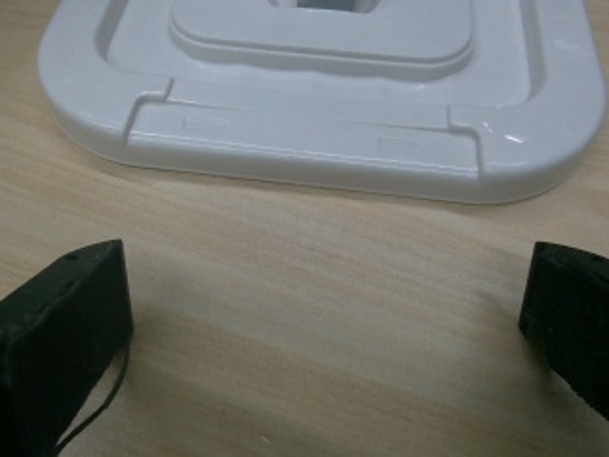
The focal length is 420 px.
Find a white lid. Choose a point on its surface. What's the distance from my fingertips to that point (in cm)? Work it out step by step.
Where the fingertips would meet: pixel (321, 252), depth ≈ 11.2 cm
White lid: pixel (324, 143), depth ≈ 11.1 cm
Ahead = object depth - fingertip depth = 11.1 - 11.2 = -0.1 cm
Right of the fingertips ≈ 0.1 cm
Down from the fingertips ≈ -2.9 cm
Total distance = sqrt(ahead^2 + right^2 + down^2) = sqrt((-0.1)^2 + 0.1^2 + (-2.9)^2) = 2.9 cm
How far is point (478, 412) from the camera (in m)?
0.090
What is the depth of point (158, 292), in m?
0.103
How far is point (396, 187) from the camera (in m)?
0.114
